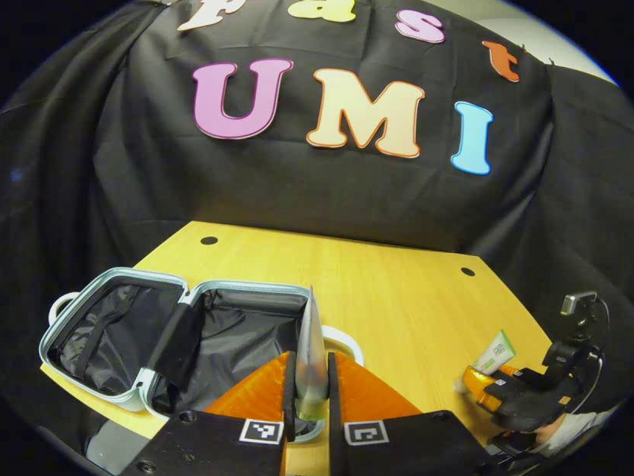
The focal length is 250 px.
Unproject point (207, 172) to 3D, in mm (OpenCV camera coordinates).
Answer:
(-336, -234, 681)

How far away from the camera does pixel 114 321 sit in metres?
0.319

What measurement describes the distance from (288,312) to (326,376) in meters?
0.335

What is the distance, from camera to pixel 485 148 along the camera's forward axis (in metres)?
0.611

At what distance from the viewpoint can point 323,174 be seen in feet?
2.226

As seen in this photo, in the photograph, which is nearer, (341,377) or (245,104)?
(341,377)

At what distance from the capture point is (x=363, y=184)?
27.12 inches

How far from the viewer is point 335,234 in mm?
780

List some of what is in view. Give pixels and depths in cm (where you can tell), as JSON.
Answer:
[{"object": "small pale blue suitcase", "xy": [63, 341]}, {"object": "silvery tube", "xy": [310, 351], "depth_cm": 10.7}, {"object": "light sleeve", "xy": [575, 427]}]

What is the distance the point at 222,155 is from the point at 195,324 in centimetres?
53.9

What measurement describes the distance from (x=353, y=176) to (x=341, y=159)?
6.6cm

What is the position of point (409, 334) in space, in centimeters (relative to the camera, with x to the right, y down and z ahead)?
(17.9, 20.7, 41.6)

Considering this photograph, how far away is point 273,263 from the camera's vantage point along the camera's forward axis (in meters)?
0.615

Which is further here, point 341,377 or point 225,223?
point 225,223

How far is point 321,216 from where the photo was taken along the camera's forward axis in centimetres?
75.0

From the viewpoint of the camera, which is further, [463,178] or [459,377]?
[463,178]

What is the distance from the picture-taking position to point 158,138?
611mm

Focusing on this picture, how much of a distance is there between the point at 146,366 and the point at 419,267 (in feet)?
2.296
